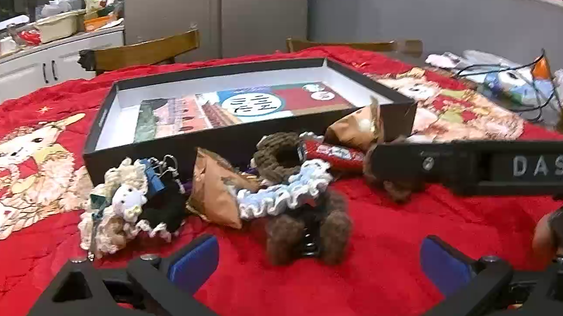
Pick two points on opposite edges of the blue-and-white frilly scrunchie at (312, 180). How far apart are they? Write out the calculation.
Physical span ≈ 5.7 cm
Opposite edges: (239, 211), (328, 172)
Span in pixels = √((328 − 239)² + (211 − 172)²) = 97 px
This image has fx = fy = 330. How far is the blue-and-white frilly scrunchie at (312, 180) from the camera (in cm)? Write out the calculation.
Depth = focal length × physical span ÷ span in pixels = 330 × 5.7 ÷ 97 = 19.4 cm
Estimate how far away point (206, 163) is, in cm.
20.1
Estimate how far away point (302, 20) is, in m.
1.579
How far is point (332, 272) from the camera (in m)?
0.178
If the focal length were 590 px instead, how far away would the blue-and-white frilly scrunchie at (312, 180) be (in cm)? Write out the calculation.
Depth = focal length × physical span ÷ span in pixels = 590 × 5.7 ÷ 97 = 34.7 cm
